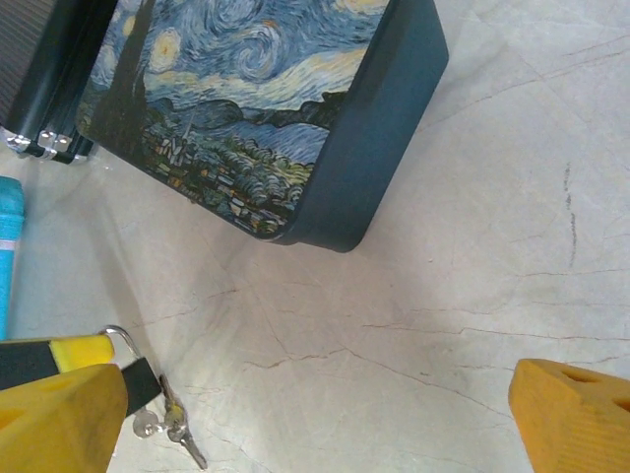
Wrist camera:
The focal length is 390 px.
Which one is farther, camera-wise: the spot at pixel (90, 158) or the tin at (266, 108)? The spot at pixel (90, 158)
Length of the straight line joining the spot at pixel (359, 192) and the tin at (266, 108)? 0.06 m
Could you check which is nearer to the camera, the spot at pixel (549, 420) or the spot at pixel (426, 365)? The spot at pixel (549, 420)
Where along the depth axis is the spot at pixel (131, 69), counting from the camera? 0.21 m
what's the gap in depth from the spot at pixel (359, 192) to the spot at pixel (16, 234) 0.19 m
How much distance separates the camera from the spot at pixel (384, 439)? 0.19 m
